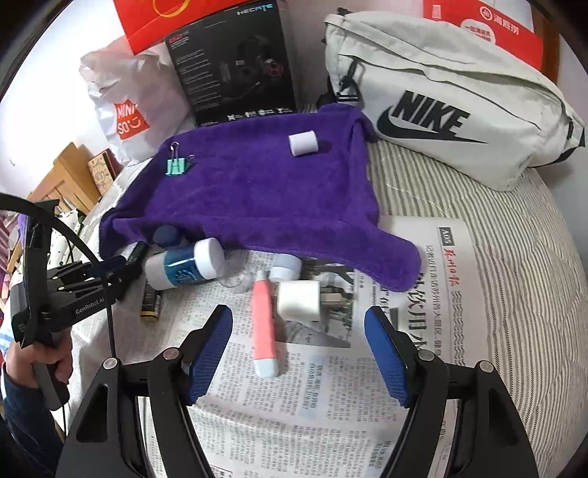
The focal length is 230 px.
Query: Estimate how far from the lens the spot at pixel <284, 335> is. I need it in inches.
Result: 6.5 in.
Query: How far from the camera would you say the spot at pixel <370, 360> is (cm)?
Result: 14.2 cm.
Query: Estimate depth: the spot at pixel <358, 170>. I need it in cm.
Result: 20.4 cm.
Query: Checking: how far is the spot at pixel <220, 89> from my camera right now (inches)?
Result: 12.4 in.
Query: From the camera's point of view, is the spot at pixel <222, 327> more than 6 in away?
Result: Nope.
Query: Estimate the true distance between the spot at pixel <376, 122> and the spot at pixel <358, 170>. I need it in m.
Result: 0.115 m.
